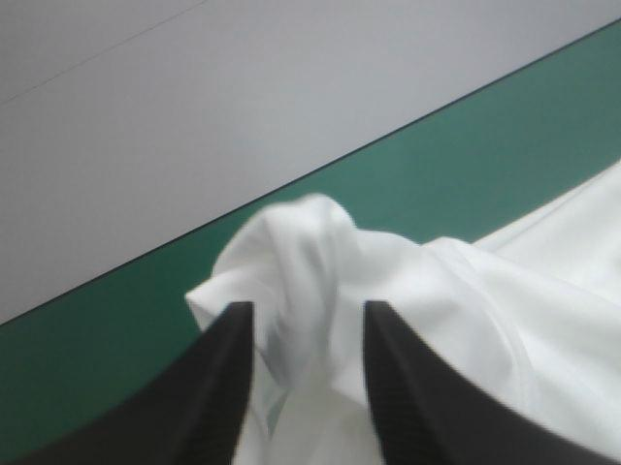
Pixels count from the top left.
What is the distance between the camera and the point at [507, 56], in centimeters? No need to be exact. The point at [507, 56] sits about 32 cm away.
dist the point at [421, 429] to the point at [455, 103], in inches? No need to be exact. Somewhere around 11 in.
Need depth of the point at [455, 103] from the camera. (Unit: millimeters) Looks like 308 mm.
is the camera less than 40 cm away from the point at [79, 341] yes
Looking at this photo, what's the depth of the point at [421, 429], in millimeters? Estimated at 73 mm.
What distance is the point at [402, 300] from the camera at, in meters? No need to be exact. It's about 0.19 m away.
